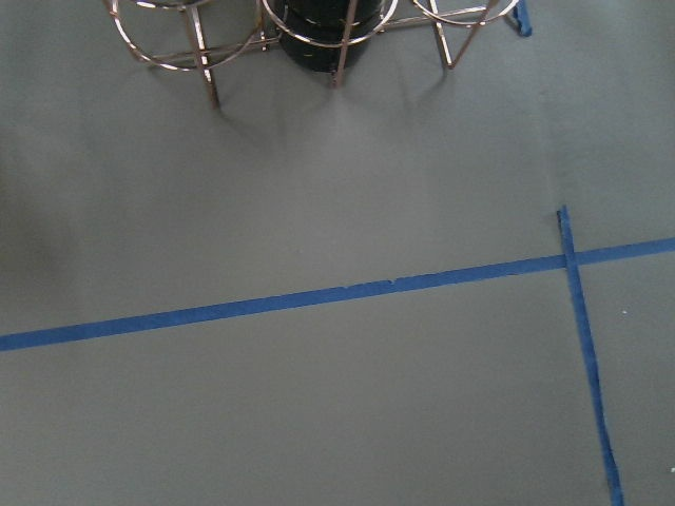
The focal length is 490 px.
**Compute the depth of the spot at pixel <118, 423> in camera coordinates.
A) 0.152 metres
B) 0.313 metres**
B)

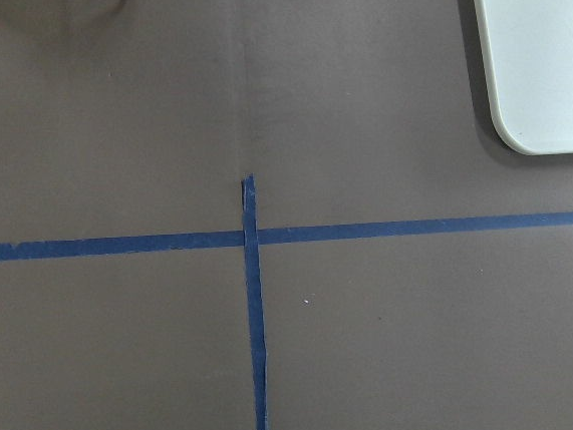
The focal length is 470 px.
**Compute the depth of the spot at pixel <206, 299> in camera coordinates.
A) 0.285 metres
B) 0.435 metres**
A)

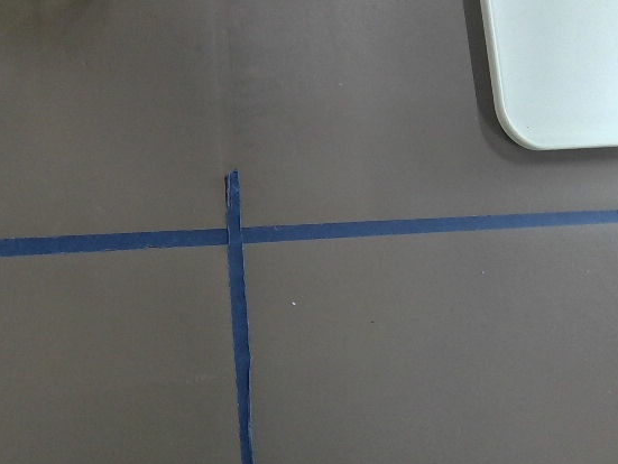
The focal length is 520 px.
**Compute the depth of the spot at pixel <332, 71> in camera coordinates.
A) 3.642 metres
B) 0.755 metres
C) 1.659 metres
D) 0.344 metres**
D)

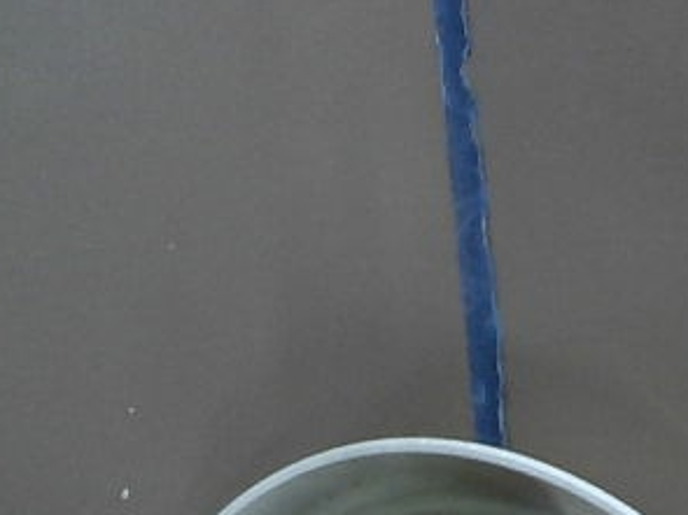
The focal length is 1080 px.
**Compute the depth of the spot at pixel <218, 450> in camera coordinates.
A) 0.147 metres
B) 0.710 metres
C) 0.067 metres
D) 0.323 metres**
D)

